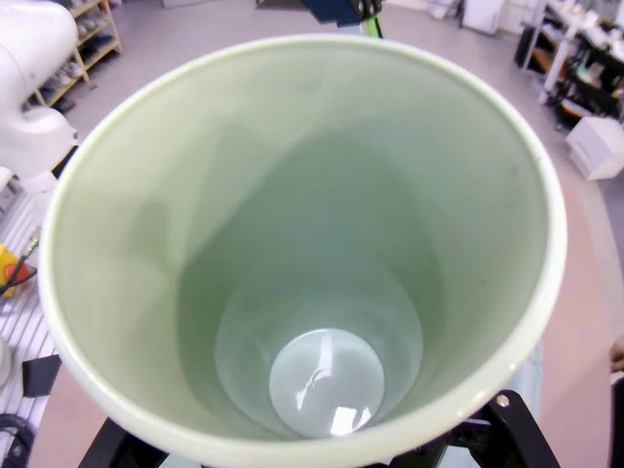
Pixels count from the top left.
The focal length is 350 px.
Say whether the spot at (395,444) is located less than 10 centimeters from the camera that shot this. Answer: yes
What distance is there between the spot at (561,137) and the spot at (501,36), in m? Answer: 1.584
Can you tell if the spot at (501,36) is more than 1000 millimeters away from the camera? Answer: yes
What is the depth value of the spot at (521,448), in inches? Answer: 2.7
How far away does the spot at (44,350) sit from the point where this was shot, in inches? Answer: 16.9
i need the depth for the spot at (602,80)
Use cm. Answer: 161.0
